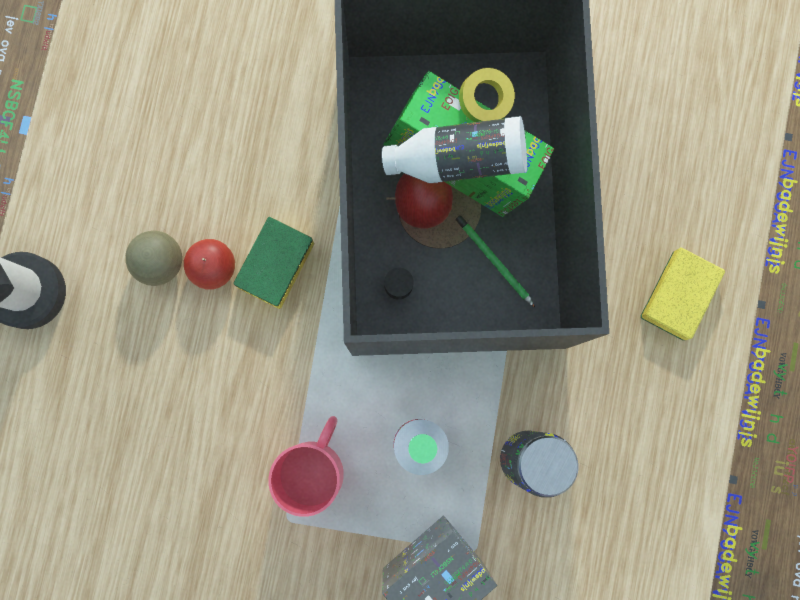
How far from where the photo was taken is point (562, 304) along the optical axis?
111.9 centimetres

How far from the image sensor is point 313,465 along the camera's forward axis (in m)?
1.111

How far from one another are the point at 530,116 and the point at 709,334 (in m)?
0.346

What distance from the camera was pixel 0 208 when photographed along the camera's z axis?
6.551 ft

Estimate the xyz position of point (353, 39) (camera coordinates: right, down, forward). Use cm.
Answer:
(-5.5, -31.0, 111.7)

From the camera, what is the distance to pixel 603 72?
1.178 meters

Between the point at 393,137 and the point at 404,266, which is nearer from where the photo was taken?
the point at 393,137

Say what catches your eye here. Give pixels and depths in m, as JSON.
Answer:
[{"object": "box", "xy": [437, 568], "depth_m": 0.950}, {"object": "sponge", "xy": [682, 294], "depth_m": 1.116}]

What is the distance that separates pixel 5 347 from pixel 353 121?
19.78 inches

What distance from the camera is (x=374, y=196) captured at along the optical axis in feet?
3.779

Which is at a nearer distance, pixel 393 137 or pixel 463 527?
pixel 393 137

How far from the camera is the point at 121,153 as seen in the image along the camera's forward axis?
115.7cm

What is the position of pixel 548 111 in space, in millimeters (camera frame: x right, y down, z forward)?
(185, -235, 1167)

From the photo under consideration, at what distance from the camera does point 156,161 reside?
3.794ft

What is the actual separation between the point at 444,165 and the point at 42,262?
1.640 ft

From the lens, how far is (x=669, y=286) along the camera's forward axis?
111.7 centimetres

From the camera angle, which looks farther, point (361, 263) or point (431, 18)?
point (361, 263)

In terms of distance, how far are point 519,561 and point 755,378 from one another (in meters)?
1.071
